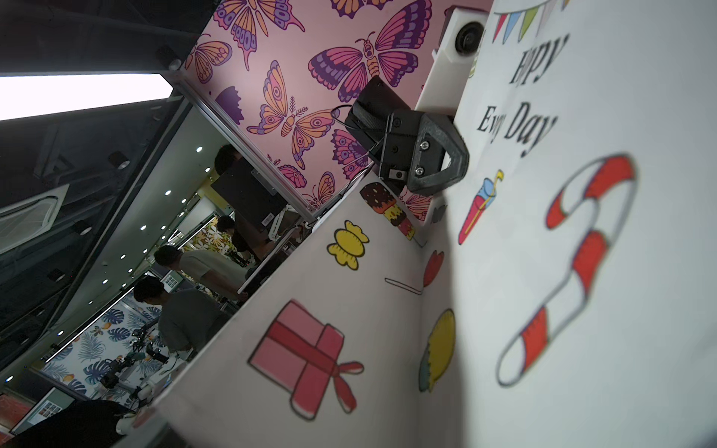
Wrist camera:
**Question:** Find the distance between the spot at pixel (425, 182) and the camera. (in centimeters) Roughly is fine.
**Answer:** Around 20 cm.

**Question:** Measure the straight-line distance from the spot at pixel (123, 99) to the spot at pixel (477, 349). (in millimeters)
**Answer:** Around 719 mm.

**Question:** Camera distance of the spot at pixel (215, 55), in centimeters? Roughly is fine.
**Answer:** Around 68 cm.

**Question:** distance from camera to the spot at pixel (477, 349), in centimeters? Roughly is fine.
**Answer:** Around 8 cm.

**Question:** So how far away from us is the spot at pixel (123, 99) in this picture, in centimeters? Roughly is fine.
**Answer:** Around 51 cm.

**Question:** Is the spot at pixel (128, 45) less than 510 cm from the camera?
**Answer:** Yes.

